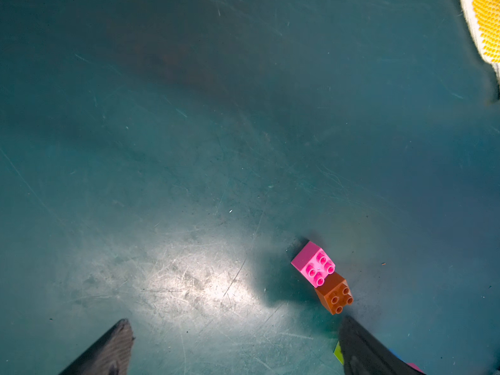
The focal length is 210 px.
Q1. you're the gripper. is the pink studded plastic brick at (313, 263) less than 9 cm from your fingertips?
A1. No.

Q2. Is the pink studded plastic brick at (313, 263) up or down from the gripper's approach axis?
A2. Down.

